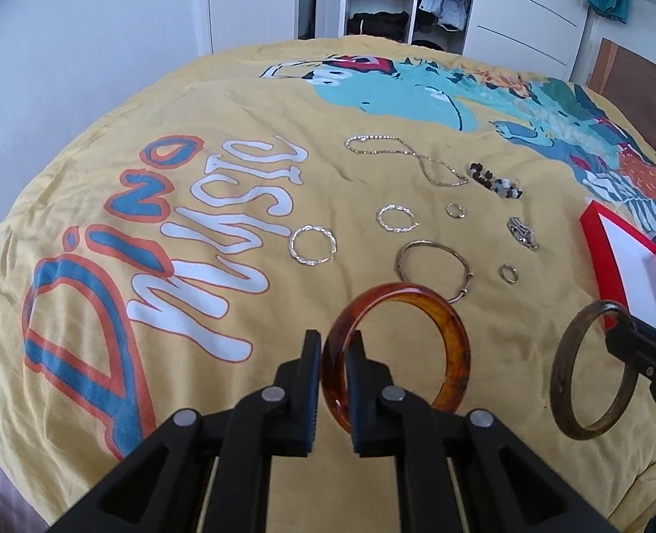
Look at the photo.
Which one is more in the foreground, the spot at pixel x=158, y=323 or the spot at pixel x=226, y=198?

the spot at pixel x=158, y=323

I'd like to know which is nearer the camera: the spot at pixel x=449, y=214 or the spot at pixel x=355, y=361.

the spot at pixel x=355, y=361

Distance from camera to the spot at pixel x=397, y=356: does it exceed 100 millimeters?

yes

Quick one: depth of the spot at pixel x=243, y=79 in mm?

518 millimeters

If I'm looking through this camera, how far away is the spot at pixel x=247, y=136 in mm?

344 millimeters

